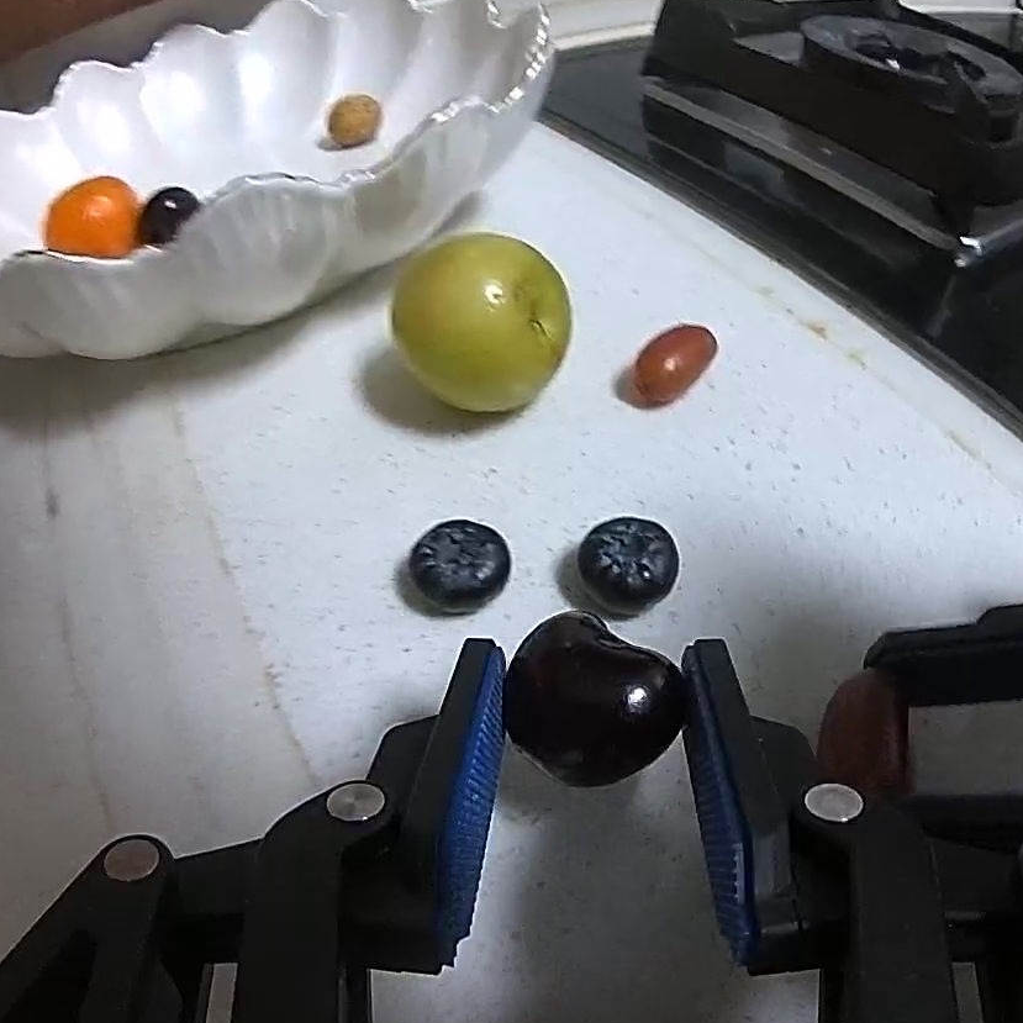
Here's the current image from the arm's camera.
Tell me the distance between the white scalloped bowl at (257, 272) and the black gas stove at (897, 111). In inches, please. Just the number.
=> 9.1
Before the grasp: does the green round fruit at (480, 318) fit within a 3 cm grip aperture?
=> No.
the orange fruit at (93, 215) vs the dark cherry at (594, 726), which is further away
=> orange fruit
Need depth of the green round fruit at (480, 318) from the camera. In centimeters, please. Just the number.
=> 18.1
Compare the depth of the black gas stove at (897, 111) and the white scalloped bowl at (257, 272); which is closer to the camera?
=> white scalloped bowl
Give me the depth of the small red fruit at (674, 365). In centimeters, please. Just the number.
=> 20.6
